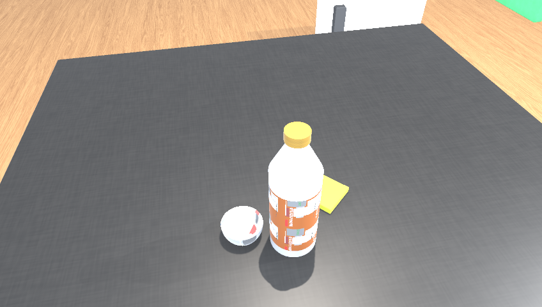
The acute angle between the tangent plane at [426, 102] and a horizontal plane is 0 deg.
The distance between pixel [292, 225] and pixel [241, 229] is 4.2 inches.
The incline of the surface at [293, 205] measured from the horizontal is 90 deg.
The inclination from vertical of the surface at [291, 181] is 27 deg.
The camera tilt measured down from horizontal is 43 deg.
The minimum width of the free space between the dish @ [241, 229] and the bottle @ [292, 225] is 0.4 inches.
